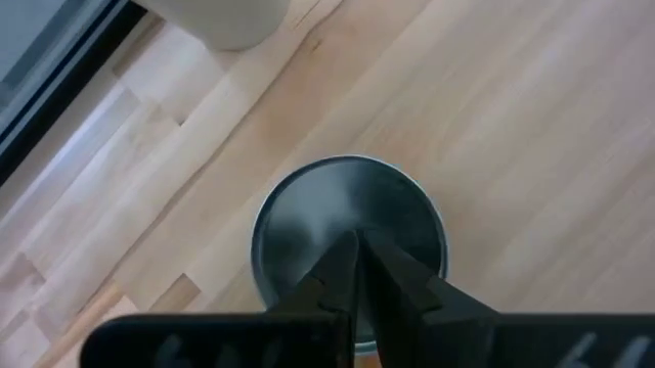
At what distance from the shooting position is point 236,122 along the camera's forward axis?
0.27 m

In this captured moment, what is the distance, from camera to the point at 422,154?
20.5 cm

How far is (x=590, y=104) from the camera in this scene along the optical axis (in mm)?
190

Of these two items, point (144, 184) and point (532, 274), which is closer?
point (532, 274)

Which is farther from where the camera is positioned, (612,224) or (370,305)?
(612,224)

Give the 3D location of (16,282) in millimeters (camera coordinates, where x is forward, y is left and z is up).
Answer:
(296, 282, -86)

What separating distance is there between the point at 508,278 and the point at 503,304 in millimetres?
15

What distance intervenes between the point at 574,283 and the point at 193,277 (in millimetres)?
265

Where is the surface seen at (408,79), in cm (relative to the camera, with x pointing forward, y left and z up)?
(24.1, -5.7, 7.9)

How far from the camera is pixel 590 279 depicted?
18.6cm

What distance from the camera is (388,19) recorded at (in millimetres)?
254

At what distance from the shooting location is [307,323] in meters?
0.04

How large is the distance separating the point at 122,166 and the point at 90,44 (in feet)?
0.34

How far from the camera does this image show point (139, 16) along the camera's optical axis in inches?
11.25

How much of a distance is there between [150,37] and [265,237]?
10.22 inches

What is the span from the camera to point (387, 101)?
9.78 inches

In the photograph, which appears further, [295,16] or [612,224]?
[295,16]
